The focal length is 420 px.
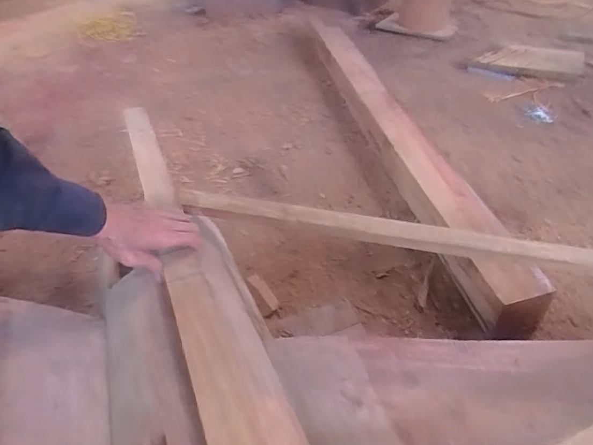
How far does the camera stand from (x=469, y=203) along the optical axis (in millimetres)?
1027

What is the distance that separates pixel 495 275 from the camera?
0.820m

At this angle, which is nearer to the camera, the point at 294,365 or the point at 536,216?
the point at 294,365

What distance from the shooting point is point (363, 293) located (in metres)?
0.996

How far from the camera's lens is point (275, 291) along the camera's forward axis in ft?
3.379

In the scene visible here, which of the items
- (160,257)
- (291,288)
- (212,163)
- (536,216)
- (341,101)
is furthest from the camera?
(341,101)

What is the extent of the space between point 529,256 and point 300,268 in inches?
22.03

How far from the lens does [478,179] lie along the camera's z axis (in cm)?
126.7

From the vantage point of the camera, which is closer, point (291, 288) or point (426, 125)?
point (291, 288)

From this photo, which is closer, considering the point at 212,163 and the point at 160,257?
the point at 160,257

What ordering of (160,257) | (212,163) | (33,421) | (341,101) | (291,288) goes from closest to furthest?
1. (33,421)
2. (160,257)
3. (291,288)
4. (212,163)
5. (341,101)

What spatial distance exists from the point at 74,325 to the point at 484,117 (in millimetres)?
1470

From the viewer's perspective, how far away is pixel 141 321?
1.825ft

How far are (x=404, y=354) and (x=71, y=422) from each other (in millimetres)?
413

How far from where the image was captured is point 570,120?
4.977 feet

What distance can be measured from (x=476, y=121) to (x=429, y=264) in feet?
2.422

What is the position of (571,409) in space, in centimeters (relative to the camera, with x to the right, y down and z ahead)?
(32.1, 21.9, 48.0)

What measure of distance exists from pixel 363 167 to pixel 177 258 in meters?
0.863

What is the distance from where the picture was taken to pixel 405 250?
1057mm

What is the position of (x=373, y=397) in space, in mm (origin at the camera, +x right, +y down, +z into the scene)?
(91, 207, 491)

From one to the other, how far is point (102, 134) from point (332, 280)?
110.2 cm

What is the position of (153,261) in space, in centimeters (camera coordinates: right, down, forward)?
(-19.7, 5.4, 58.0)

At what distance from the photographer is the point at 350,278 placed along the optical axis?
40.48 inches
